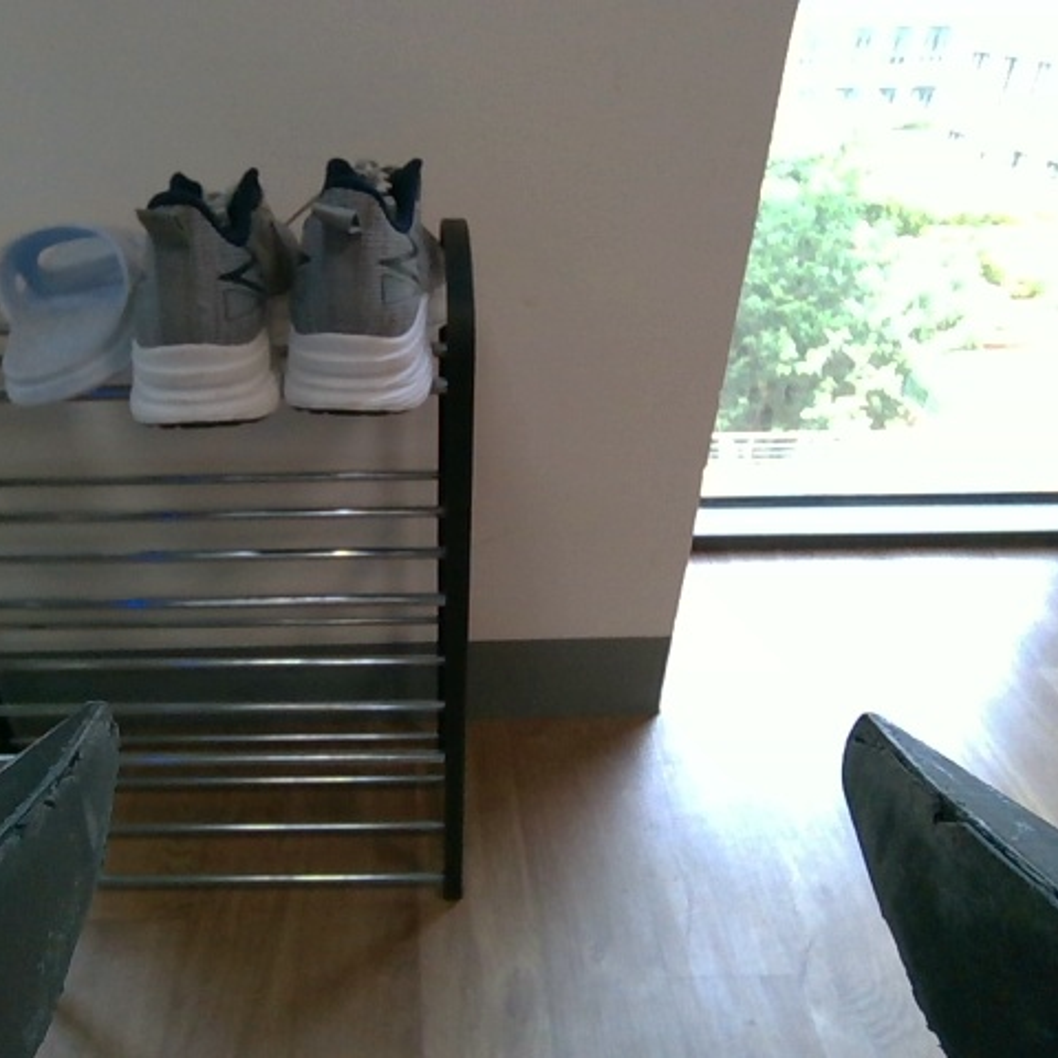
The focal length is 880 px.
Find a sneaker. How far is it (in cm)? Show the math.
Pixel: (221, 254)
Endpoints: (208, 424), (216, 192)
Span in the image = sqrt((216 - 208)^2 + (424 - 192)^2) = 232 px
Actual span ≈ 13.0 cm
Depth = focal length * actual span / span in the image = 880 * 13.0 / 232 = 49.3 cm
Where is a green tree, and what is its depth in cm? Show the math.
Pixel: (818, 358)
Endpoints: (814, 428), (851, 170)
Span in the image = sqrt((851 - 814)^2 + (428 - 170)^2) = 261 px
Actual span ≈ 36.6 cm
Depth = focal length * actual span / span in the image = 880 * 36.6 / 261 = 123.4 cm
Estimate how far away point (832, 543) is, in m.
1.325
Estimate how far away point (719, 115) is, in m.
0.581
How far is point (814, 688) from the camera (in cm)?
104.9
